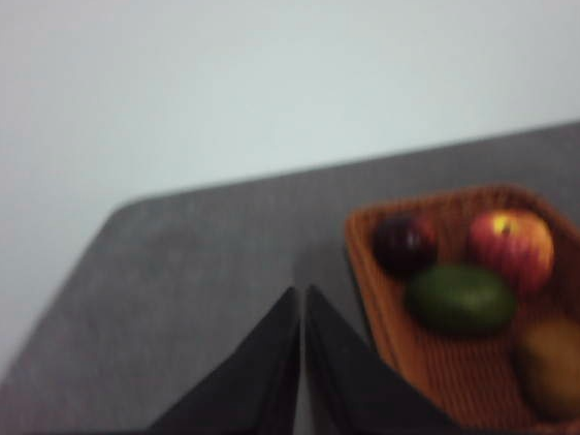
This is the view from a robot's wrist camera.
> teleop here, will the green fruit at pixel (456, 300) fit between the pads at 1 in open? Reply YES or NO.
NO
